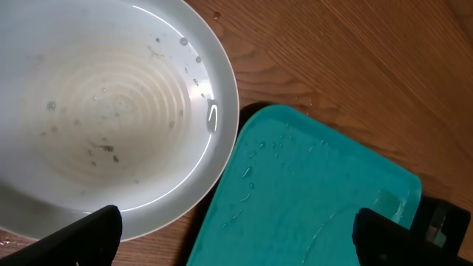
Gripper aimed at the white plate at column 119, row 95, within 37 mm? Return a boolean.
false
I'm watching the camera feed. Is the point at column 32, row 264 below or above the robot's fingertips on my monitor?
below
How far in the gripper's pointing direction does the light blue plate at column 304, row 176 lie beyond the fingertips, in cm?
17.6 cm
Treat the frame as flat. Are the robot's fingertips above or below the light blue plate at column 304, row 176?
below
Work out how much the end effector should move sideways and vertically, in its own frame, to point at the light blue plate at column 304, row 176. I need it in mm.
85 mm to the right, 109 mm down
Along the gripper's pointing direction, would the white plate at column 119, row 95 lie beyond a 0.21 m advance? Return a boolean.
false
